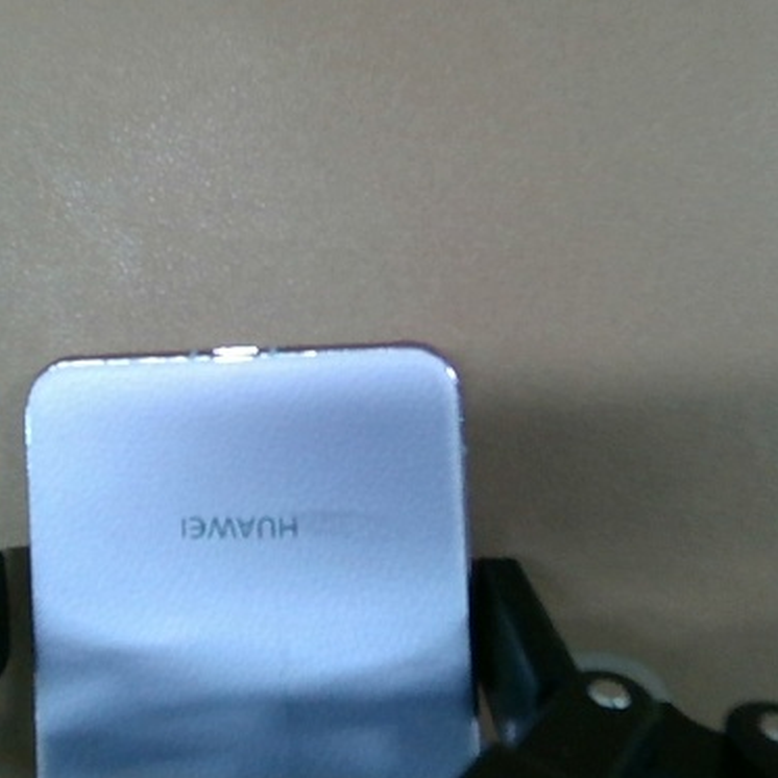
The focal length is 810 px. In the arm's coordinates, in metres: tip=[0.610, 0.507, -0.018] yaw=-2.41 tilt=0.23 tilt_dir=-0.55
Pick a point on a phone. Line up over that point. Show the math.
Phone: pixel (251, 564)
Going straight down, the gripper lands at: (250, 578)
Offset right in the picture ≈ 0.004 m
Offset up in the picture ≈ 0.009 m
Picture right, in the arm's axes = (cos(yaw), sin(yaw)) = (cos(-2.41), sin(-2.41)) = (-0.744, -0.668)
Picture up, in the arm's axes = (-sin(yaw), cos(yaw)) = (0.668, -0.744)
Move = offset right × picture right + offset up × picture up = 0.004 × (-0.744, -0.668) + 0.009 × (0.668, -0.744) = (0.003, -0.009) m
New position = tip + move = (0.610, 0.507) + (0.003, -0.009) = (0.613, 0.498) m
Distance to move = √(0.003² + (-0.009)²) = 0.009 m
Already lined up (within 0.02 m)? 0.009 < 0.02, so yes
